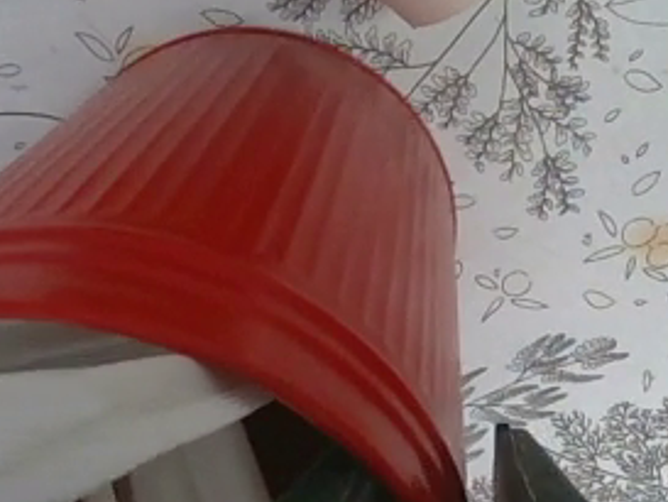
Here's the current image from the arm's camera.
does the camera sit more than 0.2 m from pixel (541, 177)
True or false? true
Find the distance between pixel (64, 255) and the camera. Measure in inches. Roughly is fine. 5 in
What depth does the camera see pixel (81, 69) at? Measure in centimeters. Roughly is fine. 26 cm
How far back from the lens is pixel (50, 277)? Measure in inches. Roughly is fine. 5 in
